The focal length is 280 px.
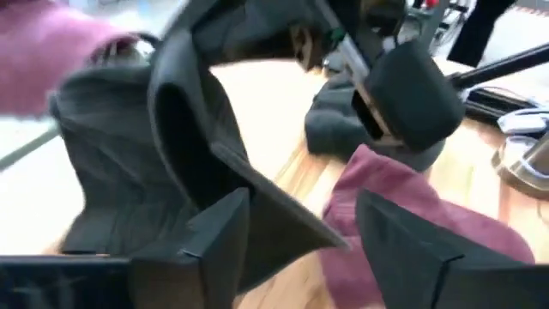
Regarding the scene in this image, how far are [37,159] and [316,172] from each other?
393 millimetres

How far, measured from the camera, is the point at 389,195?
32.2 centimetres

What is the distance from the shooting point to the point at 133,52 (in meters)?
0.28

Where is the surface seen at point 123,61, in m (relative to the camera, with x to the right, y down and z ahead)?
(-0.151, -0.095, 0.273)

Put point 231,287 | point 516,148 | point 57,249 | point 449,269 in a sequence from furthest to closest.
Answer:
point 516,148 → point 57,249 → point 231,287 → point 449,269

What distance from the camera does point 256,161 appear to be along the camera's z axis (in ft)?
1.33

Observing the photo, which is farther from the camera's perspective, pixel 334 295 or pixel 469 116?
pixel 469 116

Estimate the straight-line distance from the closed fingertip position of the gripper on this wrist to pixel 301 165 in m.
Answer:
0.29

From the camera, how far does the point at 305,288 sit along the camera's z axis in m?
0.29

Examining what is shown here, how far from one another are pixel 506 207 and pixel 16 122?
0.55 meters

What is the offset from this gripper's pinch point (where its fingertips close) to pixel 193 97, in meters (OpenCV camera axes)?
(-0.048, -0.046, 0.017)

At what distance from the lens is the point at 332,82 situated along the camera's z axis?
0.48 m

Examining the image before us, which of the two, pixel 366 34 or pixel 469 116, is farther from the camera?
pixel 469 116

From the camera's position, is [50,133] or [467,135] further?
[467,135]

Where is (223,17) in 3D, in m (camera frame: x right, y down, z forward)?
(-0.024, -0.064, 0.126)

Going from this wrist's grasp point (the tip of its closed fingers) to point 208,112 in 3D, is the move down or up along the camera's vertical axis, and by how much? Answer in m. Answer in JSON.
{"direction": "up", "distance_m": 0.041}

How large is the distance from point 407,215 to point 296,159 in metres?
0.33

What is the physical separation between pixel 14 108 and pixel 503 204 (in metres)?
0.55

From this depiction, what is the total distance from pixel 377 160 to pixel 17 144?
0.34 m

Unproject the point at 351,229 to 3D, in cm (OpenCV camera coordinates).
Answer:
(8.4, 8.1, 31.0)

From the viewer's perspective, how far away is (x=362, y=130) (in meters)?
0.39

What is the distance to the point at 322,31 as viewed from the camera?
112 mm

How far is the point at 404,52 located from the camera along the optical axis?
105 mm

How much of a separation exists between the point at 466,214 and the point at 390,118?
0.26 meters

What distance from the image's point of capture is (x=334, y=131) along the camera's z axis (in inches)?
15.49

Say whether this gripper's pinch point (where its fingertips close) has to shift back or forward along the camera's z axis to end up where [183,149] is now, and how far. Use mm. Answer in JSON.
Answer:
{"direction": "forward", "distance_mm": 25}

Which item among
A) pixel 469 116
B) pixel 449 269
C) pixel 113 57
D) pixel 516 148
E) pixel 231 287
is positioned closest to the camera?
pixel 449 269
